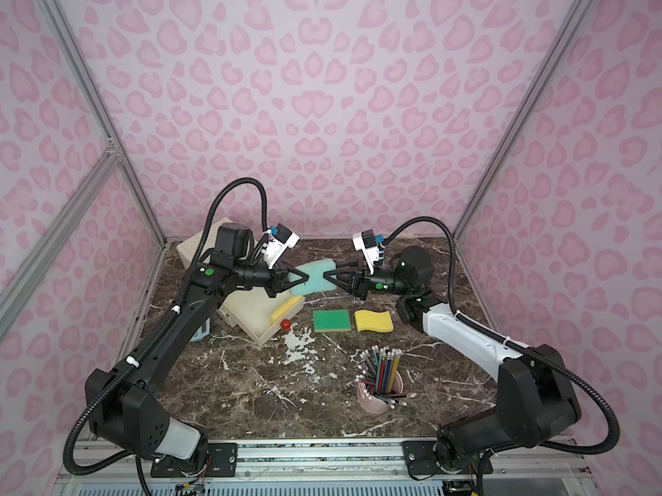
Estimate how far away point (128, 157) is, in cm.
99.2
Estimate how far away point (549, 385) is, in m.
0.469
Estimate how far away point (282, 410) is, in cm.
82.7
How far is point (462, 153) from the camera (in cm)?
100.0
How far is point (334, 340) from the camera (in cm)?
95.6
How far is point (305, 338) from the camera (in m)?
0.962
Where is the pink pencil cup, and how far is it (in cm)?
(370, 405), 82.5 cm
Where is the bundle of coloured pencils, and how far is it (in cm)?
(377, 368), 77.7 cm
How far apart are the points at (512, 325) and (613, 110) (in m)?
0.622
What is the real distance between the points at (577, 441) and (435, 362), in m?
0.353
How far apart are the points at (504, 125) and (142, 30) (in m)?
1.030
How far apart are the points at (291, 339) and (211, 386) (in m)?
0.265
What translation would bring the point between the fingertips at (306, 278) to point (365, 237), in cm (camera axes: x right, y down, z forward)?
12.2, -9.1, -5.9
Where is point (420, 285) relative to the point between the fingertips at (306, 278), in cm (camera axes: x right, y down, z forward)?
23.5, 1.2, -7.1
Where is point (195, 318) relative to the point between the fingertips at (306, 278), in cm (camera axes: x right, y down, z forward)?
-19.1, 5.5, -21.0
